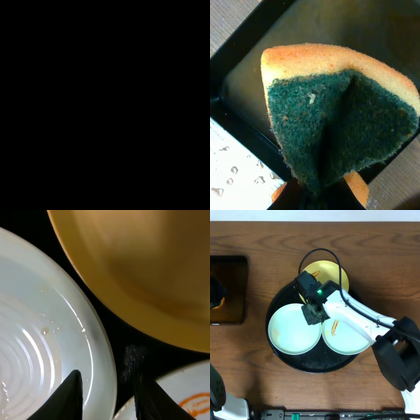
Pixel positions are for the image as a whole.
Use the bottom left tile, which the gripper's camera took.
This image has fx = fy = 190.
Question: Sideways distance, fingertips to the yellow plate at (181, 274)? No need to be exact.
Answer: 4 centimeters right or so.

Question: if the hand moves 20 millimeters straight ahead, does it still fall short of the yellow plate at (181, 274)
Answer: Yep.

